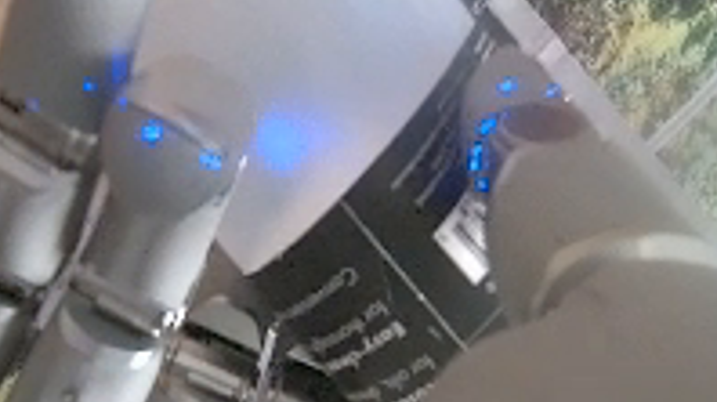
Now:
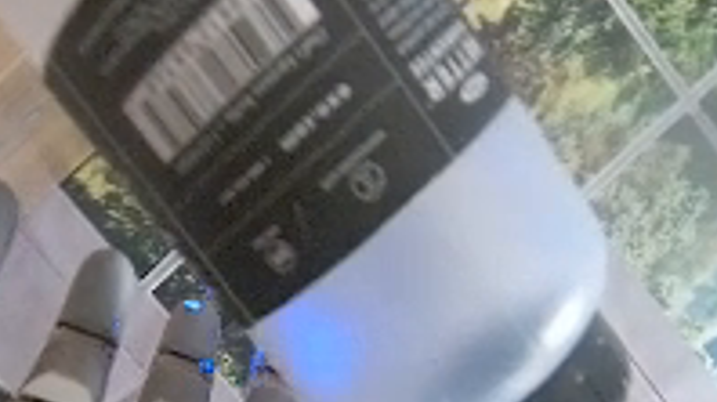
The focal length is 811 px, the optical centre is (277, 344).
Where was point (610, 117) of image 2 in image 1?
[679, 61]
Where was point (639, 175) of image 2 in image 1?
[712, 119]
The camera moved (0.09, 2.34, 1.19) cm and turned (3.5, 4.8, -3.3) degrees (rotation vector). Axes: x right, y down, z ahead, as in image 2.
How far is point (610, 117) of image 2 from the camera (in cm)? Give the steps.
In image 1: (679, 61)
Lens distortion: small, but non-square pixels can throw off triangulation
Estimated depth ~ 69.1 cm
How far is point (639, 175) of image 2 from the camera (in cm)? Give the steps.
In image 1: (712, 119)
Lens distortion: small, but non-square pixels can throw off triangulation
Estimated depth ~ 69.9 cm
